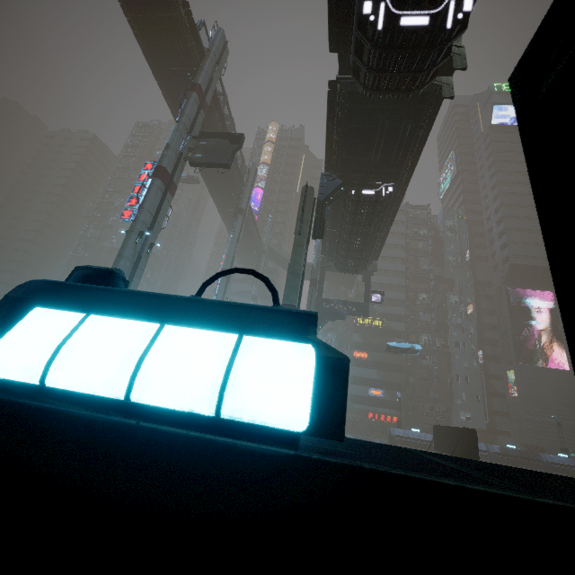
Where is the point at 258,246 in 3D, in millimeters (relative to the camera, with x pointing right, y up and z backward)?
(-5548, 7767, -54625)

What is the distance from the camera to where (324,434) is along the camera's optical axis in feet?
2.71

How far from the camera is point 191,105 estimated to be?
22.6m

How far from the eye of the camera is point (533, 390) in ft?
155

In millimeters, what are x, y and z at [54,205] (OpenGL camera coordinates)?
(-64571, 22768, -79625)

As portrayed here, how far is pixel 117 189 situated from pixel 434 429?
277 feet

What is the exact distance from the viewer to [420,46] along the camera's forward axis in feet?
31.3

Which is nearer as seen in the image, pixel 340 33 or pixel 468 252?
pixel 340 33

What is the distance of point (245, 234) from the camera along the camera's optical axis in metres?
50.8

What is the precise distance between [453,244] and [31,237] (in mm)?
101548

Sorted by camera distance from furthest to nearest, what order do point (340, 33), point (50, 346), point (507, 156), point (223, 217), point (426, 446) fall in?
point (507, 156)
point (223, 217)
point (426, 446)
point (340, 33)
point (50, 346)

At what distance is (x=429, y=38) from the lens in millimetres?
9352

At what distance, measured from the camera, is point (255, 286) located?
50.0 metres

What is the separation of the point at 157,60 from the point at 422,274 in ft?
173

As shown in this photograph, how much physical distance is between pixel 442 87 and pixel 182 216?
227 feet

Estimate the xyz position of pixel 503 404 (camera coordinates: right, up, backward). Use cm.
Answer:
(3723, -2020, -4953)

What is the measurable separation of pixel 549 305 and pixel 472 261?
1515 centimetres

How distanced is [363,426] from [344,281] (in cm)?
2557

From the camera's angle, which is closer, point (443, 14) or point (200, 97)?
point (443, 14)

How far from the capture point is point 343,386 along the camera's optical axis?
0.87 m

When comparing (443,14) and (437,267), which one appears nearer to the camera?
(443,14)

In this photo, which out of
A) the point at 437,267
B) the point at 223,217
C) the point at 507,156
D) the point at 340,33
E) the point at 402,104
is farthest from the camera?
the point at 507,156

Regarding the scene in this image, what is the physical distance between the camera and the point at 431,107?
14.8 m
